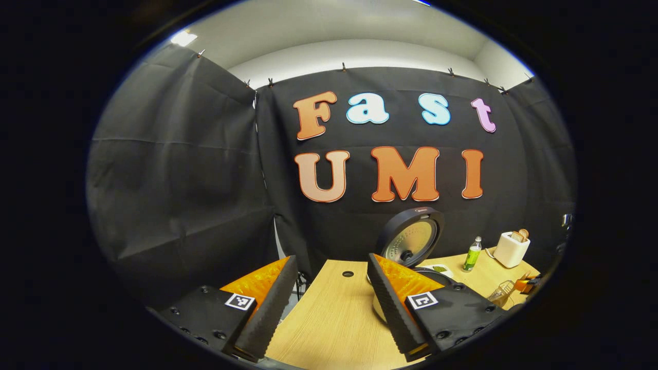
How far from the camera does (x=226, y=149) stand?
70.0 cm

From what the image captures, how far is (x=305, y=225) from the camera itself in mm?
1040

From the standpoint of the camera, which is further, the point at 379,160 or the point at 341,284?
the point at 379,160

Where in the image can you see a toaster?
(510, 248)

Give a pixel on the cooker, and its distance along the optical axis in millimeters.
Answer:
(411, 241), 415 millimeters

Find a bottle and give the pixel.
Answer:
(473, 253)

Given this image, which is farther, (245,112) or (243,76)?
(243,76)

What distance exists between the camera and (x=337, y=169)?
2.836ft

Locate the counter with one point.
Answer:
[329, 318]

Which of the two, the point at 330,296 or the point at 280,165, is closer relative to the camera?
the point at 330,296

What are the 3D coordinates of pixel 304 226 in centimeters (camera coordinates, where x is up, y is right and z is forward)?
(-29.6, -16.8, 104.6)

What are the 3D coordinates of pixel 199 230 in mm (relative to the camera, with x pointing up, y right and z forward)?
(-194, -518, 480)

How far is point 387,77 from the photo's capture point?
0.745m

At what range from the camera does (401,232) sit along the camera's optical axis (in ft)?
1.248

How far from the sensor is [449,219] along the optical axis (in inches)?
28.00

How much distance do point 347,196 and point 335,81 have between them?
2.669 ft

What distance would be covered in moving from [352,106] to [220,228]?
982 mm

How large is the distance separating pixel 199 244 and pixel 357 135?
37.26 inches

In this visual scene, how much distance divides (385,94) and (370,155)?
1.430 ft

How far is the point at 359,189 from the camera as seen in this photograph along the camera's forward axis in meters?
0.844

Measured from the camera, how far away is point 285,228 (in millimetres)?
1034
